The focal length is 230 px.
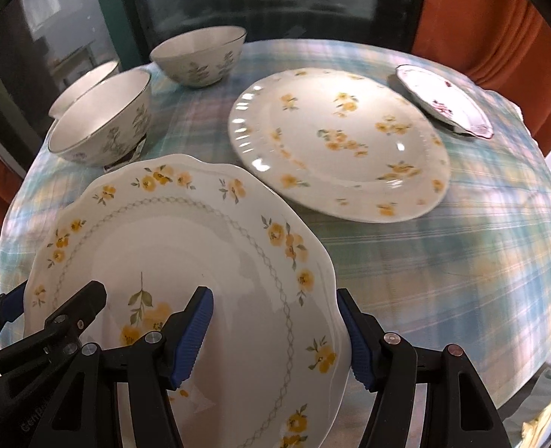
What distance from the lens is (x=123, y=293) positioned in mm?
124

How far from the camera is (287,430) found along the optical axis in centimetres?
7.4

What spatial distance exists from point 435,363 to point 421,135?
20.5 centimetres

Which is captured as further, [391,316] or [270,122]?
[270,122]

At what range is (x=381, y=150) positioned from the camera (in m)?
0.199

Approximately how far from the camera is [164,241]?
0.441 feet

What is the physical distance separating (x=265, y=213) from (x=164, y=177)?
69 mm

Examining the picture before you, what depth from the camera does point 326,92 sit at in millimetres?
224

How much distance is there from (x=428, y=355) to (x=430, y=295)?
0.101 metres

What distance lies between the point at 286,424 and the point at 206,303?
0.236 ft

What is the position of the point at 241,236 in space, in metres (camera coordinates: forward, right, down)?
(0.124, -0.018, 0.007)

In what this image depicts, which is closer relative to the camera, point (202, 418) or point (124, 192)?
point (202, 418)

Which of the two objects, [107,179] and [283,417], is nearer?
[283,417]

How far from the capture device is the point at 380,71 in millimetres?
300

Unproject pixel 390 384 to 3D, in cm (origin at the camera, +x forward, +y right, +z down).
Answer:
(5.1, 3.5, 4.8)

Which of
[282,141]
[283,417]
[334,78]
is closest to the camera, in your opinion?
[283,417]

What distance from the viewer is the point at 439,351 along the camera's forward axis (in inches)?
2.56

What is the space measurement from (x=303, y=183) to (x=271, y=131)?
7.2 cm

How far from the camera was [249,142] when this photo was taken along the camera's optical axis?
0.541 ft

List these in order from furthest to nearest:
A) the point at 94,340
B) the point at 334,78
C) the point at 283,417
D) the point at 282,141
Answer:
the point at 334,78 > the point at 282,141 > the point at 94,340 > the point at 283,417

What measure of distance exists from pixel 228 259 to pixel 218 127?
0.156 m

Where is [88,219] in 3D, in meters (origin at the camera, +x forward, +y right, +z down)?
(0.125, -0.133, -0.005)

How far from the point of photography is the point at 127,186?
13.0 cm
